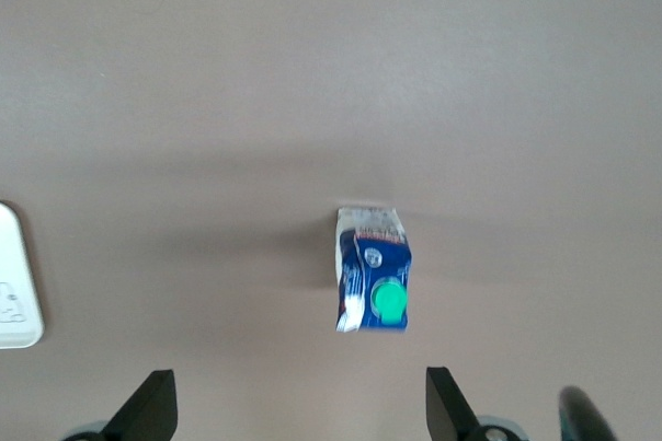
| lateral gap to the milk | 0.053 meters to the right. |
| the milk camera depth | 0.379 meters. |
